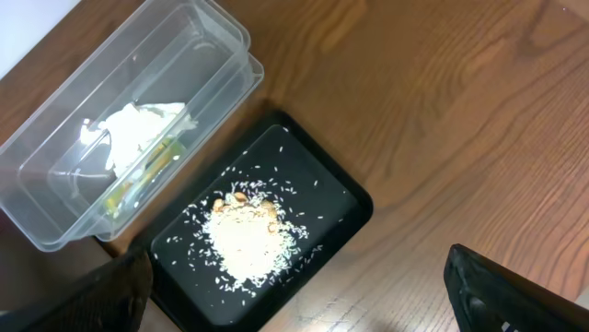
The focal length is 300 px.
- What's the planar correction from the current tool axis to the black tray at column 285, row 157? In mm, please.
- 10 millimeters left, 90 millimeters down
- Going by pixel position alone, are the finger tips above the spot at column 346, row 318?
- yes
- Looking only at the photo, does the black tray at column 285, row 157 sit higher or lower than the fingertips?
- higher
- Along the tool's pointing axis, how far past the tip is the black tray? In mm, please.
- 307 millimeters
